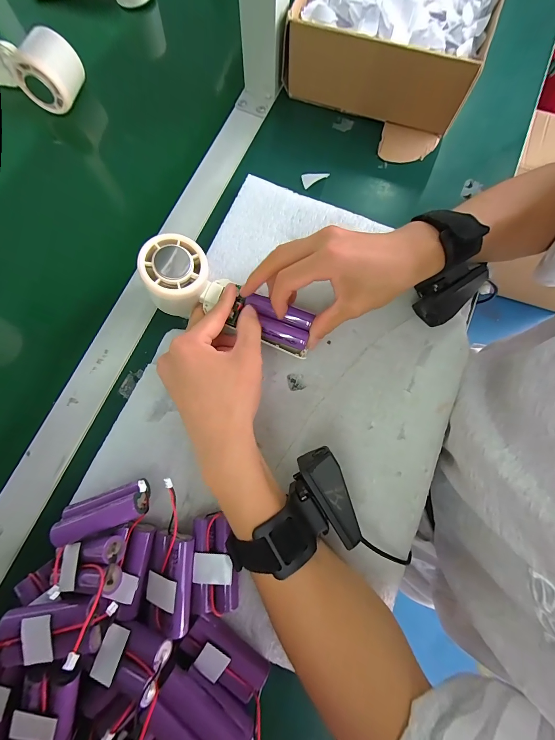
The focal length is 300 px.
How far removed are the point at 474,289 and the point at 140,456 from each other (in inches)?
13.45

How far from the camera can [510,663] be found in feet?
0.582

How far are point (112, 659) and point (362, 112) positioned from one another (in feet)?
1.885

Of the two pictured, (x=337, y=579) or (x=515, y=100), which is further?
(x=515, y=100)

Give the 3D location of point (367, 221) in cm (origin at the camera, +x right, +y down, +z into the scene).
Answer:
(9.5, -15.7, 32.5)

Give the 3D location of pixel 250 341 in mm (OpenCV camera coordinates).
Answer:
(-21, -22, 234)

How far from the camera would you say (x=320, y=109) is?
0.376 m

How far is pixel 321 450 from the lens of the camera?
0.785 feet

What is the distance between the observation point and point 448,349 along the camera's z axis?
0.302 m

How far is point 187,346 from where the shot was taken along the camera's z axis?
218mm

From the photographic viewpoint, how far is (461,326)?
30.6 centimetres

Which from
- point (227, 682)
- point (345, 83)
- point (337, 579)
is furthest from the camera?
point (345, 83)

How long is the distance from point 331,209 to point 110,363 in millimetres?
277

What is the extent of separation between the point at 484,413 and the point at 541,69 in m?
0.479

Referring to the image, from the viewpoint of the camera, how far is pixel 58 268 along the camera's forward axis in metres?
0.450

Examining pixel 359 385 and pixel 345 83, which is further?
pixel 345 83

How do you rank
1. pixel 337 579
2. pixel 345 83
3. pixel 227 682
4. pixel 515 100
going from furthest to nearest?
pixel 515 100, pixel 345 83, pixel 227 682, pixel 337 579

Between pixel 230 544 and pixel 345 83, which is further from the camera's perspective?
pixel 345 83

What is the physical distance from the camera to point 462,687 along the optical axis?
199 millimetres

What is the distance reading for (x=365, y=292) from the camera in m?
0.245

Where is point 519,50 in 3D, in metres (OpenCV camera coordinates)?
(0.316, -0.419, 0.405)

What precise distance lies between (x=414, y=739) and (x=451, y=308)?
0.294 meters

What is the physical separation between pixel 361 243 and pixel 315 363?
113 mm
